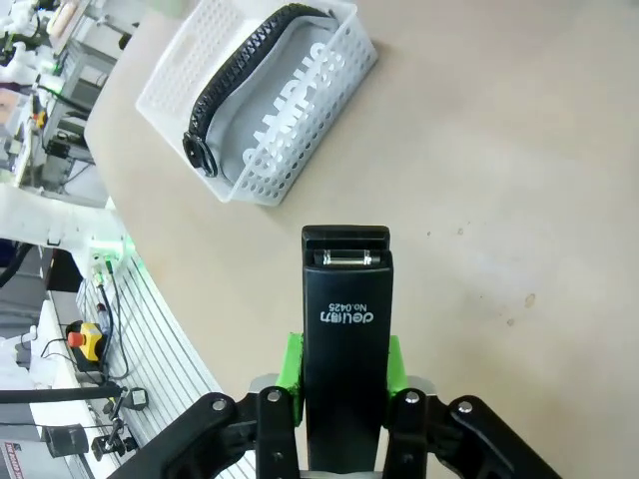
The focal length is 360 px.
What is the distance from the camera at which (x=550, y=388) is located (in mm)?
210

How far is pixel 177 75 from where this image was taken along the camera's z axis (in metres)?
0.430

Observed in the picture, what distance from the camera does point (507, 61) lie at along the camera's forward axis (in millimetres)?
248

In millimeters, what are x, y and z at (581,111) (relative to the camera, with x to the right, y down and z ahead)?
(203, -106, 208)

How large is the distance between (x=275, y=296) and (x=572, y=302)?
28.3 centimetres

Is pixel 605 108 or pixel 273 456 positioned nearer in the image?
pixel 273 456

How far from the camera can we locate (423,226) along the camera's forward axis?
29.3 centimetres

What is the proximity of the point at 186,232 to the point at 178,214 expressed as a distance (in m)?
0.035

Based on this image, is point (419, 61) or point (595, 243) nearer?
point (595, 243)

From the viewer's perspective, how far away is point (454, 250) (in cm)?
27.4

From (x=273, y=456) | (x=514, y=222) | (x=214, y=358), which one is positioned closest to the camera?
(x=273, y=456)

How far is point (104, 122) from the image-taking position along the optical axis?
0.684m

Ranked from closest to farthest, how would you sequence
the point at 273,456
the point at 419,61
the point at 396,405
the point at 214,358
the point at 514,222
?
the point at 273,456
the point at 396,405
the point at 514,222
the point at 419,61
the point at 214,358

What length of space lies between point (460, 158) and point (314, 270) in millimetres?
219

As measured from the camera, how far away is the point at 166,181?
0.513 metres

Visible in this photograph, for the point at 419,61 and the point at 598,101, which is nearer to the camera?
the point at 598,101

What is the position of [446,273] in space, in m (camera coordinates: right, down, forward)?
(0.106, 0.018, 0.276)

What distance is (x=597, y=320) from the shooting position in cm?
19.4

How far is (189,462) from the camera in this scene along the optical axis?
0.091 metres

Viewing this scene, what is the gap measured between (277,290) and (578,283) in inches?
11.24

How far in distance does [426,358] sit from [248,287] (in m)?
0.212

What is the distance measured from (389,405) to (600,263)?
0.195 m

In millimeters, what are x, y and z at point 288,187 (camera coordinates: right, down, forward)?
(-26, -67, 375)
